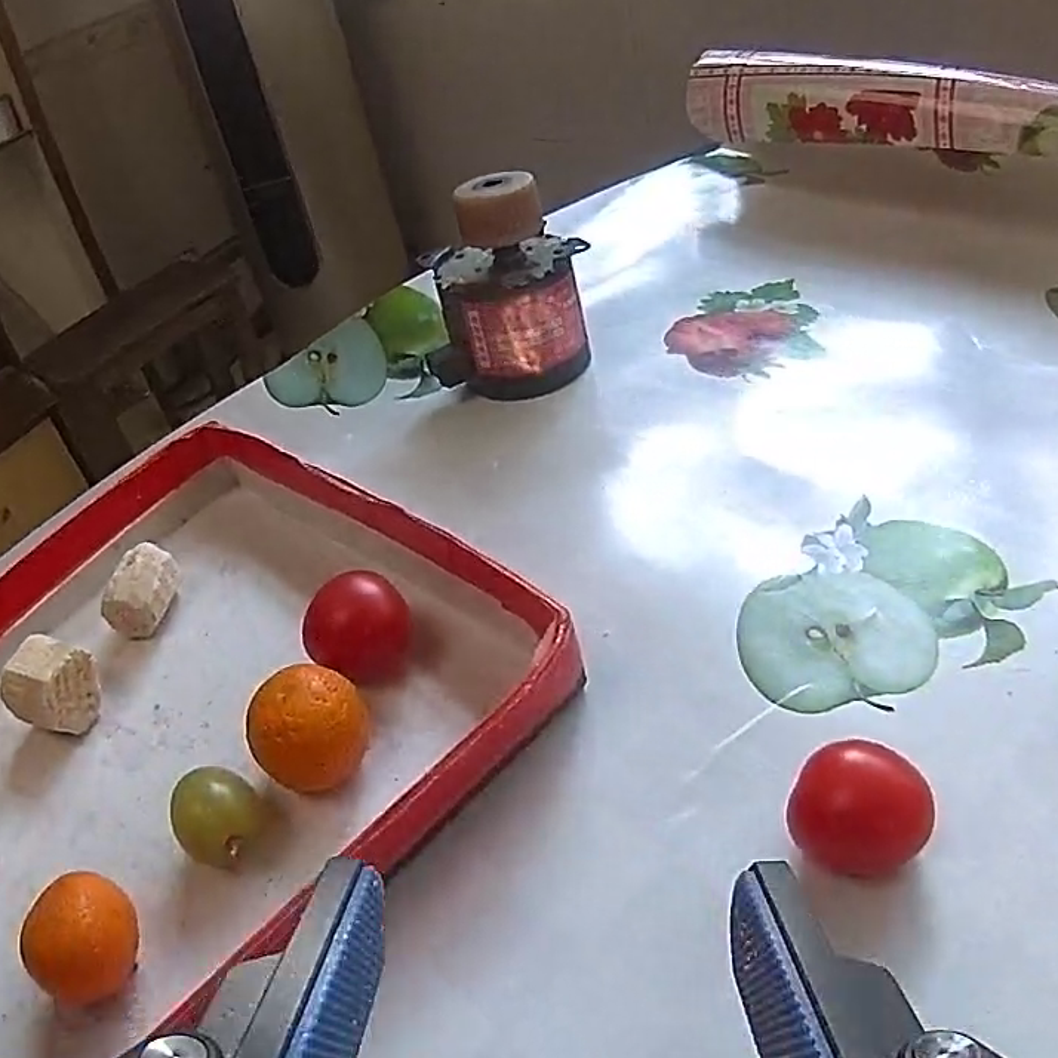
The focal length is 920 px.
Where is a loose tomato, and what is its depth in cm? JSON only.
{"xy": [861, 808], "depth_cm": 19.3}
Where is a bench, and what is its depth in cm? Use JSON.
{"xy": [1046, 517], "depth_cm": 27.3}
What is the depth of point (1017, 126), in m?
0.360
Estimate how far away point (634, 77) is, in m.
1.413
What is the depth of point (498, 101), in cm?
165.7
